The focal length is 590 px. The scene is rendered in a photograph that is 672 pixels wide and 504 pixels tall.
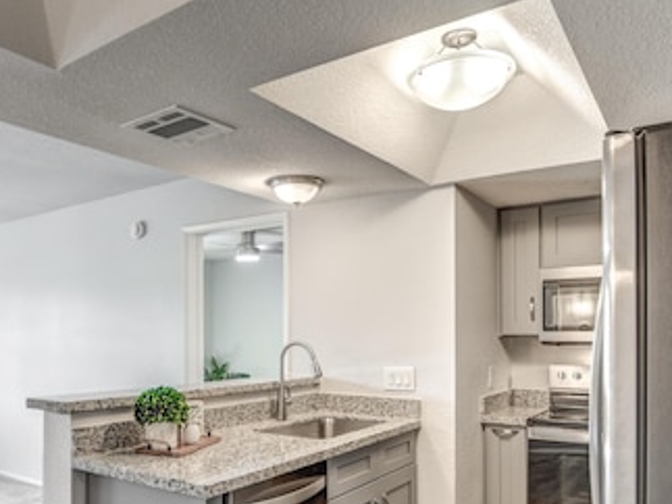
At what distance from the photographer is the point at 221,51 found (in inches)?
66.5

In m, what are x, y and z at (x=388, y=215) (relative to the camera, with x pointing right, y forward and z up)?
(0.26, 3.39, 0.18)

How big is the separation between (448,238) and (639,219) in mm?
2037

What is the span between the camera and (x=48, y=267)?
5.07 meters

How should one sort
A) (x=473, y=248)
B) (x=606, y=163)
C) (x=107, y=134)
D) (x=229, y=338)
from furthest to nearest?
(x=229, y=338) → (x=473, y=248) → (x=107, y=134) → (x=606, y=163)

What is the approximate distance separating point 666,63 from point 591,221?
182cm

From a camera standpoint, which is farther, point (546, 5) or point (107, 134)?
point (107, 134)

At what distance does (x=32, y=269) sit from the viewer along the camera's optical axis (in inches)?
205

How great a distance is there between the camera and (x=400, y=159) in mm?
2865

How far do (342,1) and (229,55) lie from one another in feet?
1.29

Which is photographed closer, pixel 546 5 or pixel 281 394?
pixel 546 5

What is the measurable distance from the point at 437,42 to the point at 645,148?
1332 millimetres

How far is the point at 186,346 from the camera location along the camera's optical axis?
410 cm

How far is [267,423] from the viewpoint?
9.71 feet

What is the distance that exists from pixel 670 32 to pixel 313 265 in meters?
2.23

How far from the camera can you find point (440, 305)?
3.17m

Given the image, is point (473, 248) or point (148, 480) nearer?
point (148, 480)

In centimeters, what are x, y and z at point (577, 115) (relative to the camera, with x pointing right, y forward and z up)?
(103, 286, 57)

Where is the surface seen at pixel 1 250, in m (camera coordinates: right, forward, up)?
(-3.30, 5.50, 0.01)

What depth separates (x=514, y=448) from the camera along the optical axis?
10.9ft

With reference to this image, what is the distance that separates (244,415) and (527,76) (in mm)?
2048

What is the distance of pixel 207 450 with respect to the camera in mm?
2237

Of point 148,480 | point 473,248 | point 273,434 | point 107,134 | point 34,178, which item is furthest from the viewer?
point 34,178
